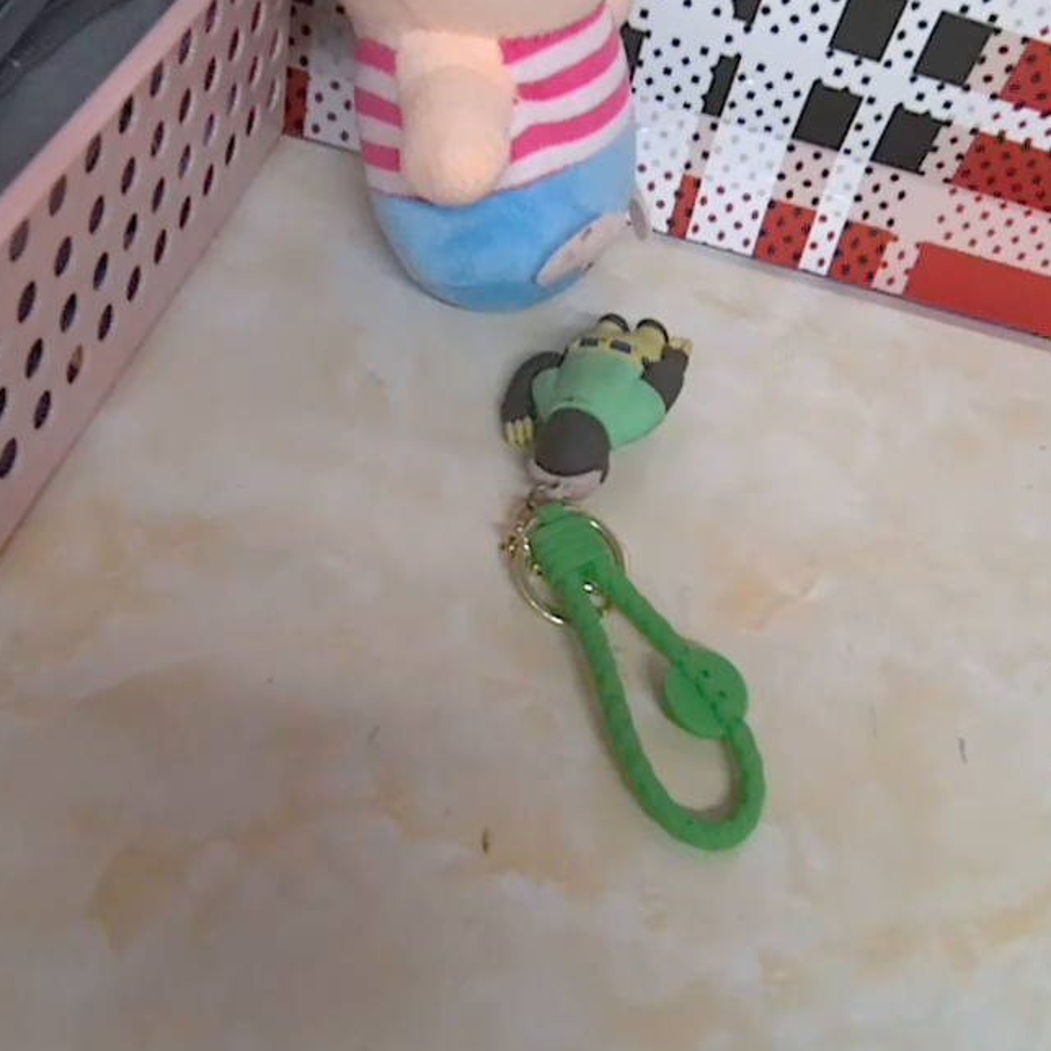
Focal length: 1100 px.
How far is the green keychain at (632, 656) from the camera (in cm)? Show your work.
Actual span ≈ 12.8 cm
Opposite edges: (576, 342), (664, 830)
Span in pixels = √((664 - 576)² + (830 - 342)²) = 496 px
Distance = focal length × actual span / span in pixels = 1100 × 12.8 / 496 = 28.4 cm
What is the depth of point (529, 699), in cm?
26.8
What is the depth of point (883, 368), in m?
0.374
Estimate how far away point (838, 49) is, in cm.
37.7
